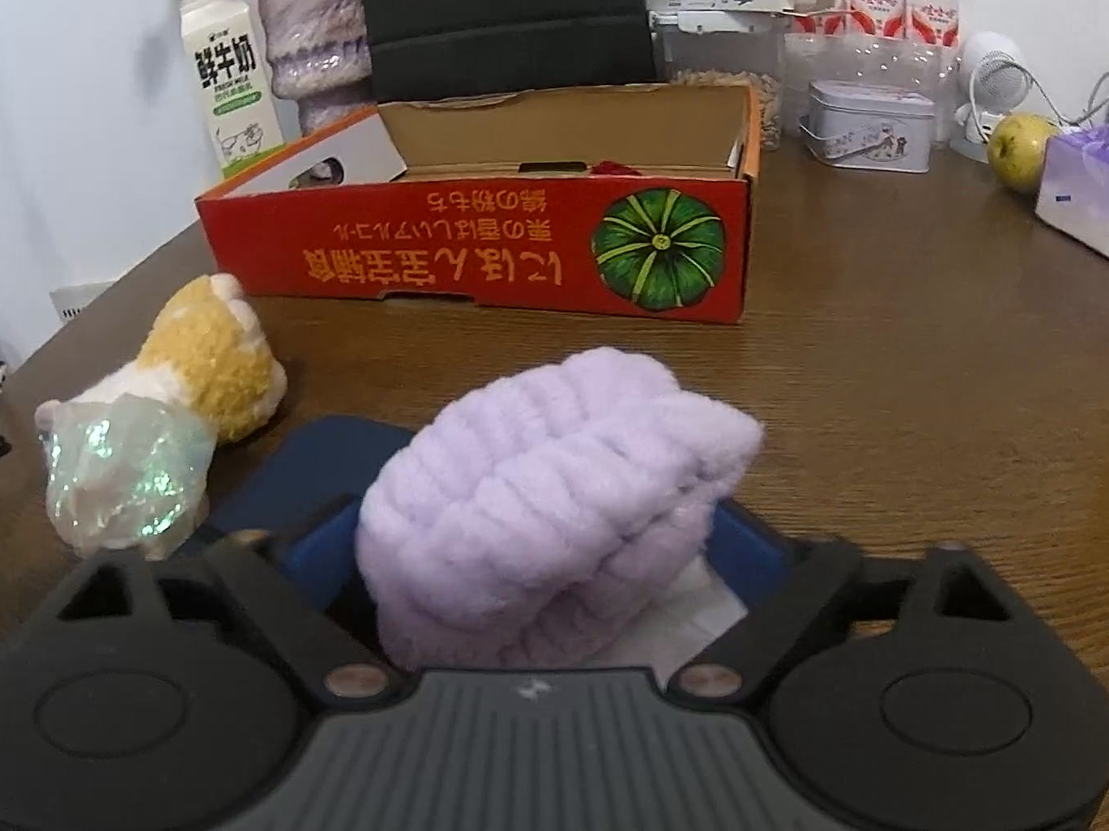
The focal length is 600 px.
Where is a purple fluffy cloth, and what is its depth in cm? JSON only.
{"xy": [555, 496], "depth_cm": 11.5}
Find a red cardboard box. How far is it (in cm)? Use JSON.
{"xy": [501, 210], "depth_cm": 26.5}
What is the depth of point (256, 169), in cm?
37.4
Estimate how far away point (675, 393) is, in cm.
13.2
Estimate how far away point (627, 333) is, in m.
0.270
